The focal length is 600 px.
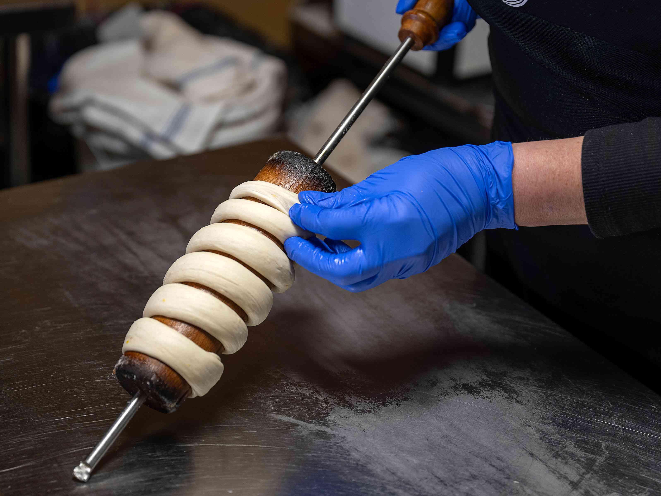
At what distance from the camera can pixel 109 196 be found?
107 centimetres

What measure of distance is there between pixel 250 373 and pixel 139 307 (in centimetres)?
20

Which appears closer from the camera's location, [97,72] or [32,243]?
[32,243]

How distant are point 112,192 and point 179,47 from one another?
4.01 ft

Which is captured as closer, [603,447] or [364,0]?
[603,447]

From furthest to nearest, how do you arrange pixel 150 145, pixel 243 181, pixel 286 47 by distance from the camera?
pixel 286 47 → pixel 150 145 → pixel 243 181

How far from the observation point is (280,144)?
1.24m

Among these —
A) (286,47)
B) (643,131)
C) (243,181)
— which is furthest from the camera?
(286,47)

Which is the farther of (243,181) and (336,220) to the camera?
(243,181)

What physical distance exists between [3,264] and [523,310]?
2.52 feet

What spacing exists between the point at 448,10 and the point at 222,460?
0.73 m

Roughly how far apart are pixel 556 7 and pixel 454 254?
0.42 metres

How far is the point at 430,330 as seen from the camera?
0.83 metres

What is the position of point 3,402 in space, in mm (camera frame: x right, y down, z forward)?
(-370, 175, 692)

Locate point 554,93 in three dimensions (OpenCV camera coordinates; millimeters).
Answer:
(304, -209, 814)

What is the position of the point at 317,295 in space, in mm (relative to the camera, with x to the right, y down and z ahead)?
(-19, 69, 892)

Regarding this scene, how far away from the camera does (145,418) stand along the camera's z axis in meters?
0.68

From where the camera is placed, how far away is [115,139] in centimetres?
190

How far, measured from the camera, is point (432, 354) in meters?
0.78

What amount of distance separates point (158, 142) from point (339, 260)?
1336 mm

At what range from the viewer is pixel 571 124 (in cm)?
81

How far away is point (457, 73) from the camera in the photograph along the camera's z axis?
191 centimetres

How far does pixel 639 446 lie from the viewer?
67 cm
